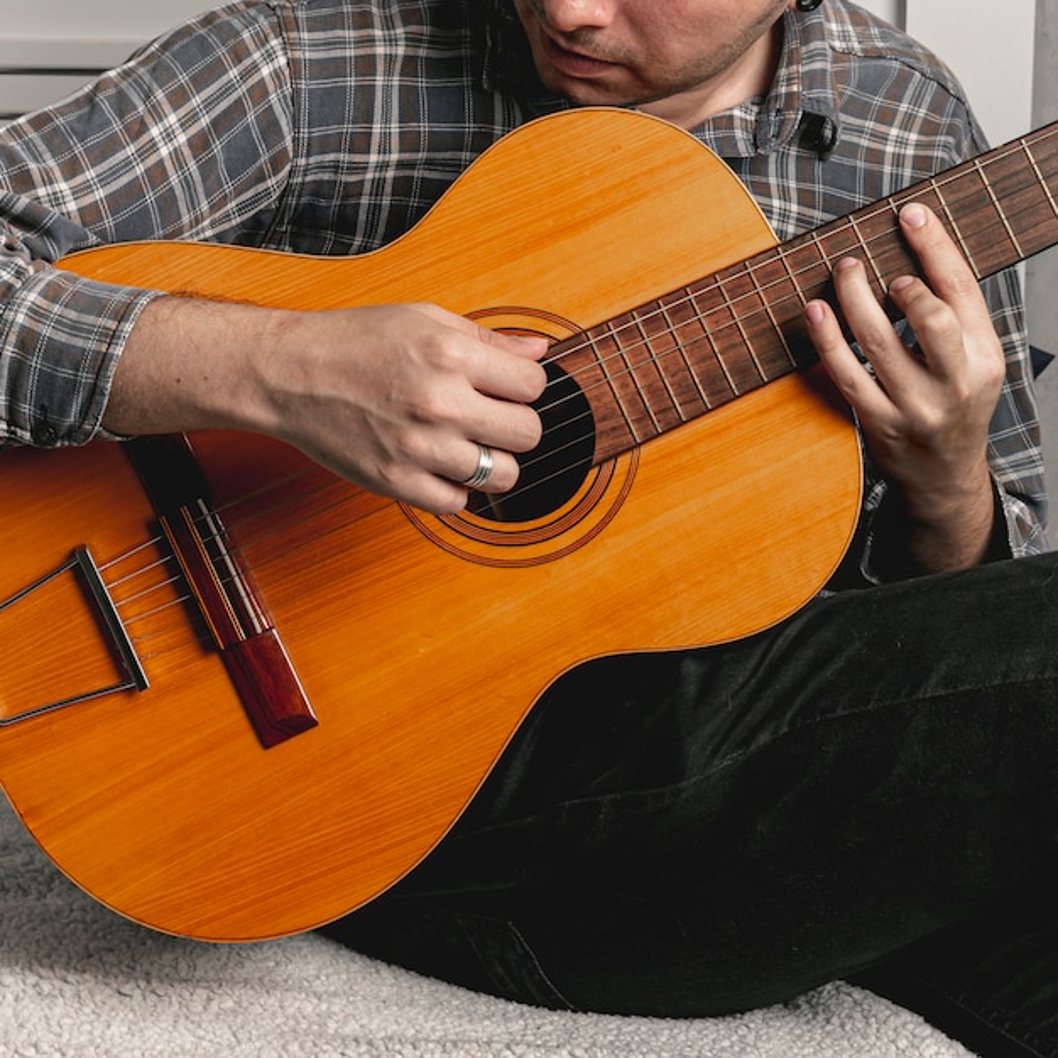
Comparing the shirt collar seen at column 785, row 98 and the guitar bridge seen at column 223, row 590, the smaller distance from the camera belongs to the guitar bridge.
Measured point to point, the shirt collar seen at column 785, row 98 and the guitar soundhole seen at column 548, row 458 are 11.6 in apart.
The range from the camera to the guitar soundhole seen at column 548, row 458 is 45.5 in.
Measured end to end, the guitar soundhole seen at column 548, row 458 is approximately 3.2 in.
